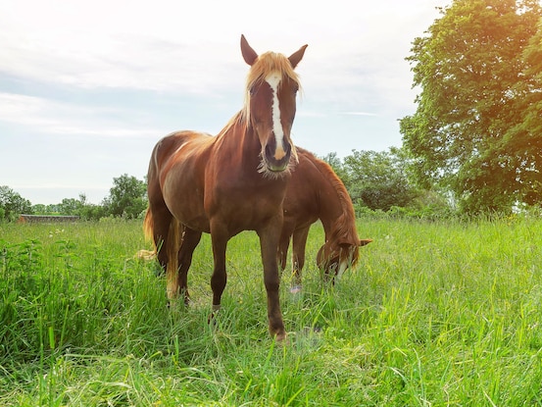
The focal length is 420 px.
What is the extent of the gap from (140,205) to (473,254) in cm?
2918

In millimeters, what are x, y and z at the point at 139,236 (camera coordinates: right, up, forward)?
(-3021, -765, 9655)

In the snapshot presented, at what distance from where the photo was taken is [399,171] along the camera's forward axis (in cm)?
3243

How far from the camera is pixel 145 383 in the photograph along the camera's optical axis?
2371 mm

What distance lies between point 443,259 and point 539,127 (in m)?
13.3

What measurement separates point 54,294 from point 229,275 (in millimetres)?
3141

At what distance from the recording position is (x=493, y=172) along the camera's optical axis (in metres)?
18.3

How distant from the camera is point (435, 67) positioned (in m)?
19.3

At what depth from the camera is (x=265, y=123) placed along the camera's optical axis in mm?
3228

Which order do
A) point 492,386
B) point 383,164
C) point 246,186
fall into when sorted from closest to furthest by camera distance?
point 492,386, point 246,186, point 383,164

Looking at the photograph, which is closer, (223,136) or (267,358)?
(267,358)

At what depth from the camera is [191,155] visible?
4.57 meters

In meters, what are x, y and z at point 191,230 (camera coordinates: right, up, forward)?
(-0.99, -0.34, 5.22)

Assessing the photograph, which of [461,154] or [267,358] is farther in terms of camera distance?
[461,154]

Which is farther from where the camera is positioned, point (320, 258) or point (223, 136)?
point (320, 258)

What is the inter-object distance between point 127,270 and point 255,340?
152cm

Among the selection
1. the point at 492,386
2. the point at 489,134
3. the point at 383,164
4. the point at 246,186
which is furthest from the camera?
the point at 383,164

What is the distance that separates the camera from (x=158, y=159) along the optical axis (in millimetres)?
5807

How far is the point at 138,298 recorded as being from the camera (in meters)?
3.70

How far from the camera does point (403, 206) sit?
104 ft

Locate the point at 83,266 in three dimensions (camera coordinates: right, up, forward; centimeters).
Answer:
(-185, -62, 413)

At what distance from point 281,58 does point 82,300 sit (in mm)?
2503

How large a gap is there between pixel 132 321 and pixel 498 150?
18.0 metres
